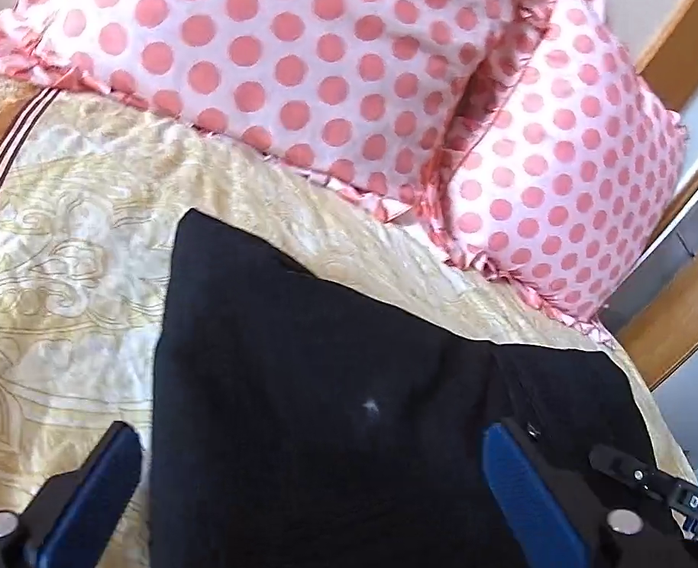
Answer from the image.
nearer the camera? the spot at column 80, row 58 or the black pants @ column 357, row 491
black pants @ column 357, row 491

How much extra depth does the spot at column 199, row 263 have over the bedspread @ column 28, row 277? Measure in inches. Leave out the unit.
1.9

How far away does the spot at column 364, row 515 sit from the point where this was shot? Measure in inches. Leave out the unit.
7.5

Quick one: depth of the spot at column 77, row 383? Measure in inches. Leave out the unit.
6.4

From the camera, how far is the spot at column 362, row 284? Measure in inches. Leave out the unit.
14.1

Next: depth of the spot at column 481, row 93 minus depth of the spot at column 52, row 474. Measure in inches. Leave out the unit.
16.7

